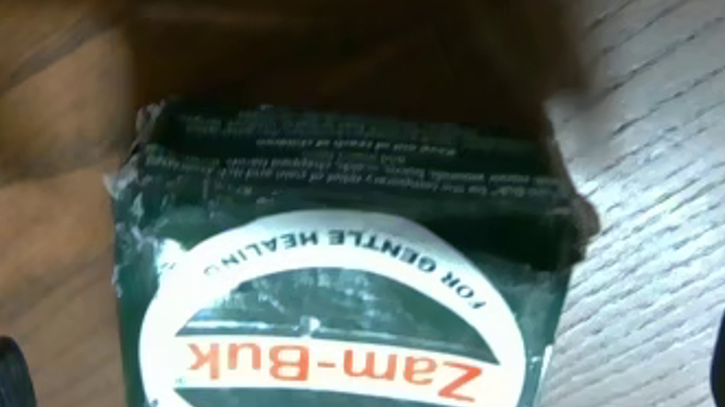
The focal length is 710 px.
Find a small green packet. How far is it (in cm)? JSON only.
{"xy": [353, 248], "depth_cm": 9.5}
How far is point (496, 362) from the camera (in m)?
0.101
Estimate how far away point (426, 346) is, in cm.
10.1
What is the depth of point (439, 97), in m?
0.112
